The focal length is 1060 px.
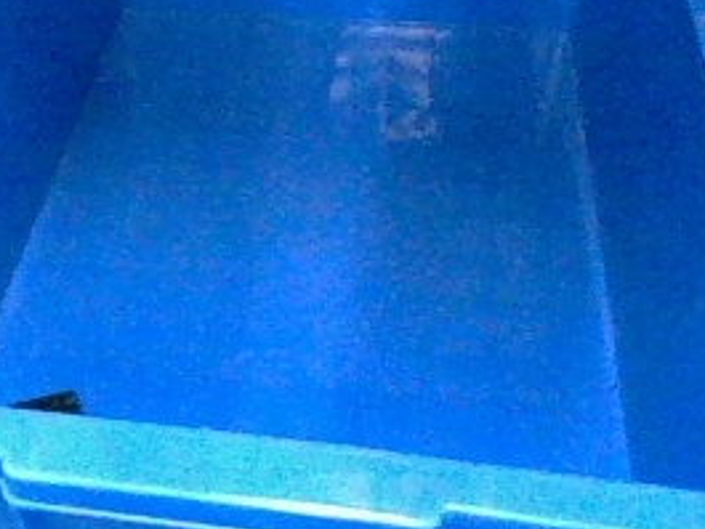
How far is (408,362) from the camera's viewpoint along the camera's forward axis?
1.773 ft

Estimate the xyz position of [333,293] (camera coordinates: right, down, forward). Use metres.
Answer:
(-0.011, 0.014, 0.568)

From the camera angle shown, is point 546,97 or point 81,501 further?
point 546,97

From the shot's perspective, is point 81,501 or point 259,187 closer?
point 81,501

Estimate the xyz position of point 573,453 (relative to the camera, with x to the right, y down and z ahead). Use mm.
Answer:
(99, 84, 510)

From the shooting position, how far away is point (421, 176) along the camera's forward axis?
639 mm

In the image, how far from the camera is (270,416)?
51.6cm

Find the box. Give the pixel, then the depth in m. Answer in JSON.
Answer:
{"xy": [251, 466], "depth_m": 0.295}

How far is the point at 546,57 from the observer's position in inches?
28.98

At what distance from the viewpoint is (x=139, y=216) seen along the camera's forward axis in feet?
1.978

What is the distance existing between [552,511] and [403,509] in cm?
3.9

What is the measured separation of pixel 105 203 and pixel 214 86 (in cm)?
13.1

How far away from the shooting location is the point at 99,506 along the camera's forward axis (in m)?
0.296

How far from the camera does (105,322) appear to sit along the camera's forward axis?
54.7 cm

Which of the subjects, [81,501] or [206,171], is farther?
[206,171]

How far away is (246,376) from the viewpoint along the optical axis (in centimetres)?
52.9

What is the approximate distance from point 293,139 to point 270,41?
114 millimetres

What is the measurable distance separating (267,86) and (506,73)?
16.0 cm
